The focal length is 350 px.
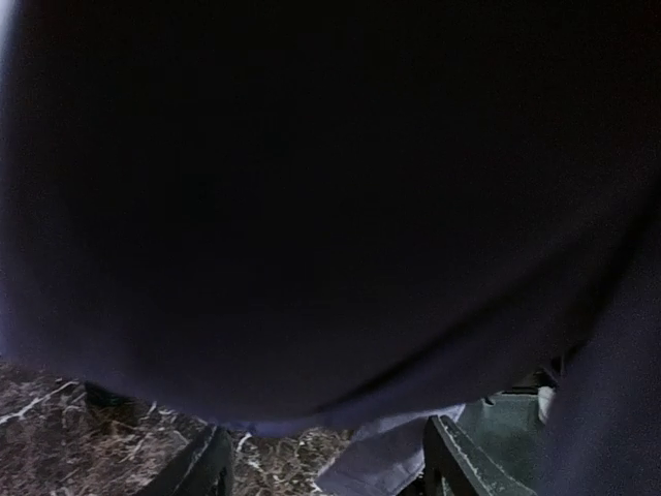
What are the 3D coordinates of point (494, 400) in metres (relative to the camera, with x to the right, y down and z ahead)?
(0.403, 0.353, 0.712)

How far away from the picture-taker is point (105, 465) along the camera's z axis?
338 mm

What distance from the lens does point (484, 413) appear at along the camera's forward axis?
25.57 inches

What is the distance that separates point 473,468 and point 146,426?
0.53 m

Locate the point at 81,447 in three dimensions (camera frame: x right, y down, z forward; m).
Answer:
(-0.325, 0.267, 0.348)

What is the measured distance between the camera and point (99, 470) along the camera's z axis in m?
0.33

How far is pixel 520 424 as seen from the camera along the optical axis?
0.61 metres

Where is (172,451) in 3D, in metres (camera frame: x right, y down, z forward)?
(-0.208, 0.281, 0.409)

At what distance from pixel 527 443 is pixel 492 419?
0.10m

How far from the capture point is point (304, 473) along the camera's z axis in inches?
16.79

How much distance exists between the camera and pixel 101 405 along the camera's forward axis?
451 millimetres

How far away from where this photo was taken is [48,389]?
433 mm

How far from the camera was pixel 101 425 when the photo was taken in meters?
0.41

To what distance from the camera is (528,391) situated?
0.75 m
